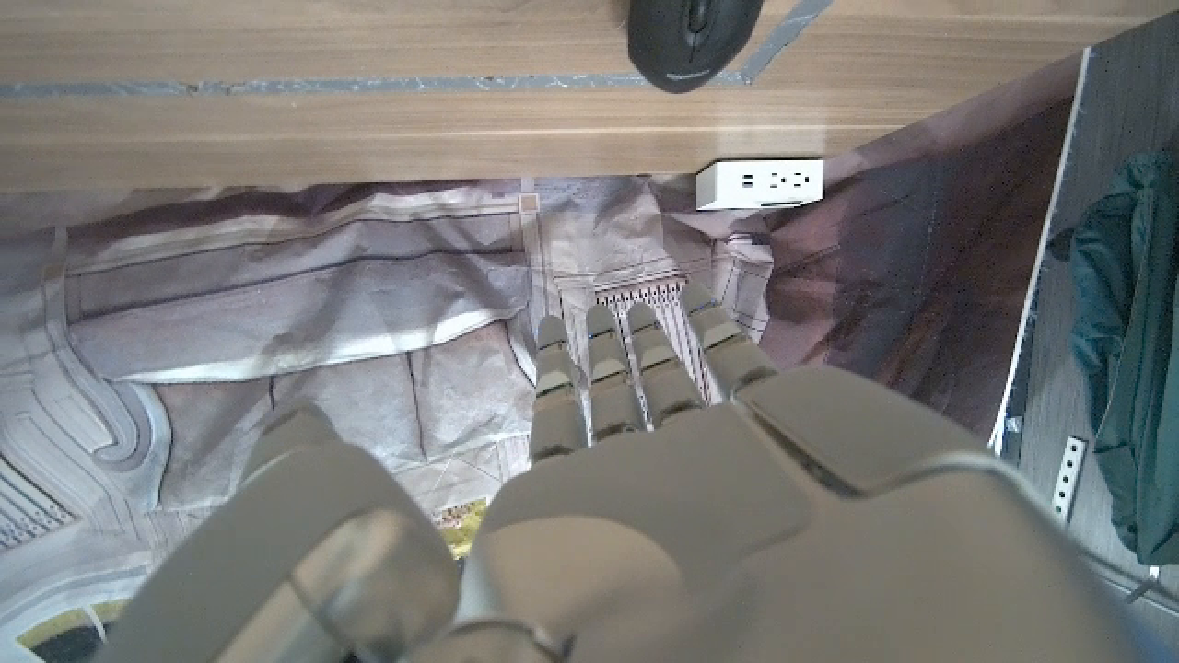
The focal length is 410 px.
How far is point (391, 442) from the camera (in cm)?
56.5
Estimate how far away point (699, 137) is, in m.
0.410
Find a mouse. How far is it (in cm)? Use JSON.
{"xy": [695, 39], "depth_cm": 18.4}
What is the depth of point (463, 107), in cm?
31.8
